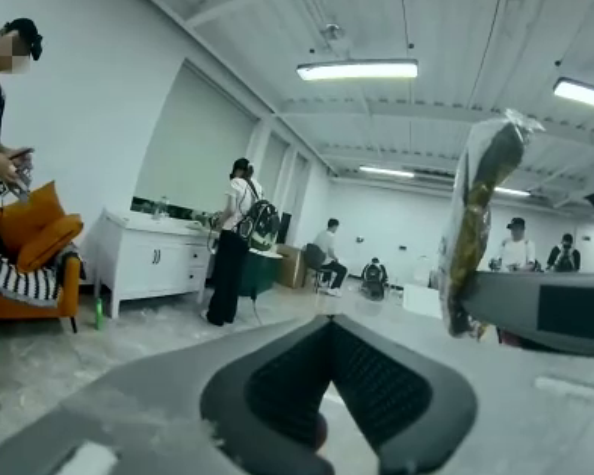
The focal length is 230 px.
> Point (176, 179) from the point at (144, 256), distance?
around 107 centimeters
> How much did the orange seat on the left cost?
The photo can't show what the seat cost.
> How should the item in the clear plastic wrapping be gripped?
Gently, without tearing the plastic.
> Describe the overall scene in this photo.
A gripper's dark jaws are in the foreground of a white-walled room with ceiling strip lights, and a clear plastic-wrapped item is at the right. Several people are standing or sitting around the room, some wearing caps or backpacks. There is also white furniture along the left wall and an orange seat with cushions.
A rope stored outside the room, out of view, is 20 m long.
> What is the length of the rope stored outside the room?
20 m
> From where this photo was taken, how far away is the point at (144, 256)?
around 173 centimeters
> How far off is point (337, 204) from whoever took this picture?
around 520 centimeters
